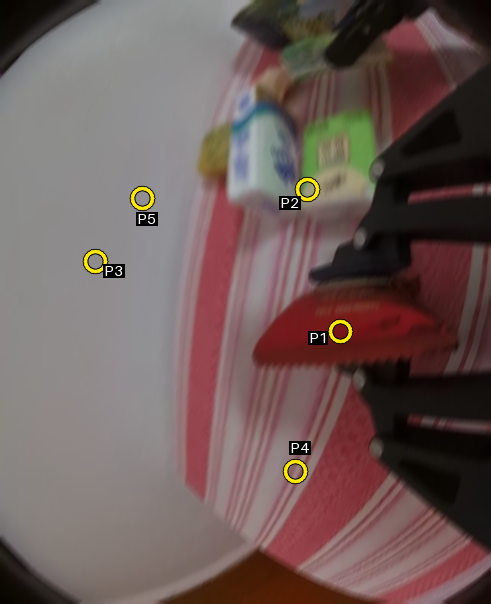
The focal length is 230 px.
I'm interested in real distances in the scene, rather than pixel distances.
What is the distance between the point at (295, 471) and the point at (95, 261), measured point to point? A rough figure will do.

Around 10 inches.

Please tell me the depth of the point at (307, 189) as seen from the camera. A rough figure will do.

Around 4 inches.

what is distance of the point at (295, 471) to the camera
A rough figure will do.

Around 6 inches.

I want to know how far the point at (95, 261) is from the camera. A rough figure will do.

Around 7 inches.

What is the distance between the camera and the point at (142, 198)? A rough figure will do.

Around 8 inches.

